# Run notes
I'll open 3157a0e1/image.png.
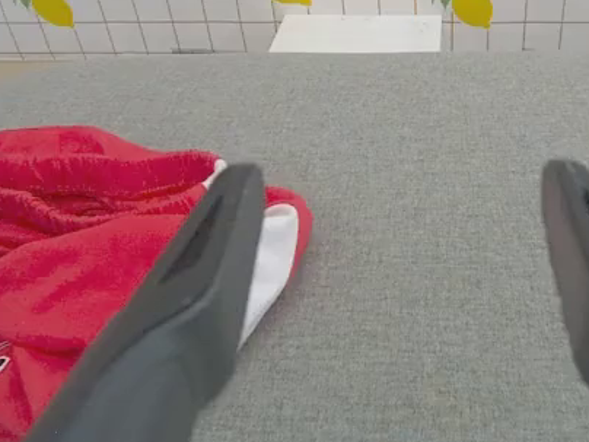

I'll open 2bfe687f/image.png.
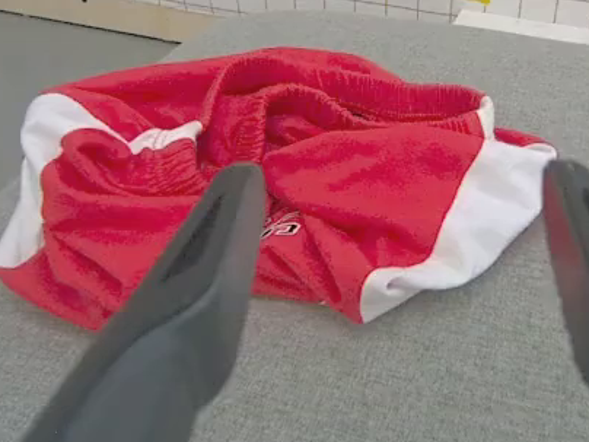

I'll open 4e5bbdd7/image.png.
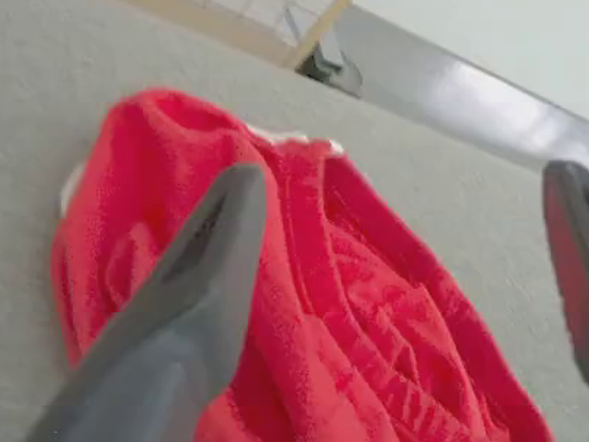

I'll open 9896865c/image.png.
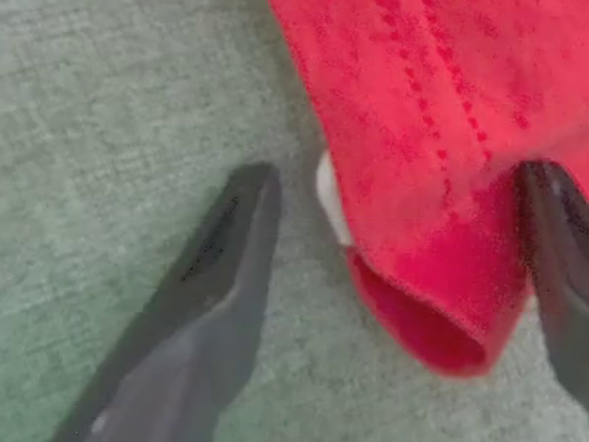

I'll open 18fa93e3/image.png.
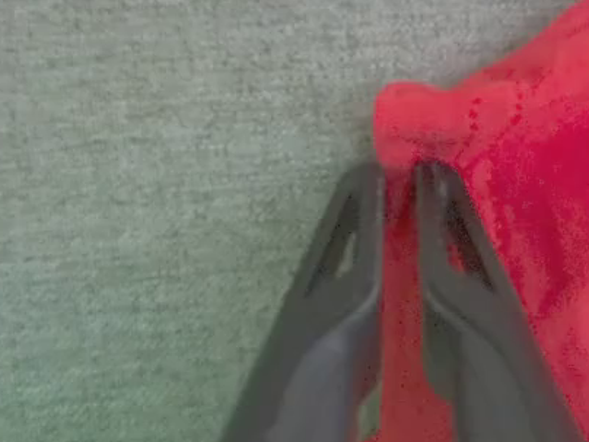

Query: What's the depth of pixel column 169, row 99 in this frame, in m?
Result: Approximately 0.103 metres.
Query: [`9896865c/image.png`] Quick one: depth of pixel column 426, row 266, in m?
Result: Approximately 0.097 metres.
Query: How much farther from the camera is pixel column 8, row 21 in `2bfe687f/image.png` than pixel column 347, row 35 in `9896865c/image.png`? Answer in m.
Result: 1.232 metres.
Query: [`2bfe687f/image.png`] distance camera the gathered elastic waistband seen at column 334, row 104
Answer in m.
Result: Approximately 0.305 metres.
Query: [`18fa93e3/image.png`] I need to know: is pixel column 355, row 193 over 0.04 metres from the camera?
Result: Yep.
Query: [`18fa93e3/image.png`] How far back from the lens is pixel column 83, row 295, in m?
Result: Approximately 0.105 metres.
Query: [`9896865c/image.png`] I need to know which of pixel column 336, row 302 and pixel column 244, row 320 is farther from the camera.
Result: Pixel column 336, row 302.
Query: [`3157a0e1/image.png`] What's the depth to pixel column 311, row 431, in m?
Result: Approximately 0.247 metres.
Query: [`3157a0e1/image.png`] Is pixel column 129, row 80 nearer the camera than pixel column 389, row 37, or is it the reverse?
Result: Pixel column 129, row 80.
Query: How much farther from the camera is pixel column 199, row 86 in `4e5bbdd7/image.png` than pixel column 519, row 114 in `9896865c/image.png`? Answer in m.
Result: 0.261 metres.
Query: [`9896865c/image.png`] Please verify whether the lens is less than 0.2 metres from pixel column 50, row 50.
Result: Yep.
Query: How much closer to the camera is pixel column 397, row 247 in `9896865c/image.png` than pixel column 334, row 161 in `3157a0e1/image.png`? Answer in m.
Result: 0.255 metres.
